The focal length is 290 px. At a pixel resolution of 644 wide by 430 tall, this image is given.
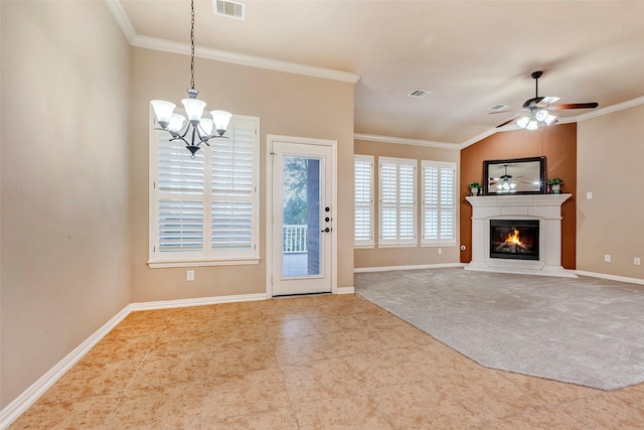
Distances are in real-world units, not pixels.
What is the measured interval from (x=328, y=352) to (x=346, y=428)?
87cm

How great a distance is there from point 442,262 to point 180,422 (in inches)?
244

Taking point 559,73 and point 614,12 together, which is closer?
point 614,12

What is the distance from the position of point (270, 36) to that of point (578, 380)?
4246mm

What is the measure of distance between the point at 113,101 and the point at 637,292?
24.6ft

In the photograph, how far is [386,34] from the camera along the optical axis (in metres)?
3.29

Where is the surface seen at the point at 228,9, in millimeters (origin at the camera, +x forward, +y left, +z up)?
(2908, 944, 2081)

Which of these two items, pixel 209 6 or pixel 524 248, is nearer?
pixel 209 6

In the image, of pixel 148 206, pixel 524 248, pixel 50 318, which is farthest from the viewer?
pixel 524 248

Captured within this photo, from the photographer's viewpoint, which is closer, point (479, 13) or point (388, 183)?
point (479, 13)

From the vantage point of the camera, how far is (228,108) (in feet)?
12.3

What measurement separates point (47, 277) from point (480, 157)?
7.38 meters

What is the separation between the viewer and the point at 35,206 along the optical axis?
1.86 metres

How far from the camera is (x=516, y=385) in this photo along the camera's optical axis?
1.97 meters

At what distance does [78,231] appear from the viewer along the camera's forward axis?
235cm

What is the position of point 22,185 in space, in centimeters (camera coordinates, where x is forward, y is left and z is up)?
(174, 182, 18)

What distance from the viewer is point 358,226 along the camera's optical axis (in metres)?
6.03

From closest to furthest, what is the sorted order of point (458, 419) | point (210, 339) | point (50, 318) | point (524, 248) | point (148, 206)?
point (458, 419)
point (50, 318)
point (210, 339)
point (148, 206)
point (524, 248)

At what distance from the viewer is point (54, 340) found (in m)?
2.04

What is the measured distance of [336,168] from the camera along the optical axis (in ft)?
13.7

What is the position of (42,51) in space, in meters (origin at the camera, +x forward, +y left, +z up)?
(1.91, 1.86, 1.09)

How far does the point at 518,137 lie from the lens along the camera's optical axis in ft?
20.4

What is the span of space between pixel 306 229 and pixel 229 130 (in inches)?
65.8
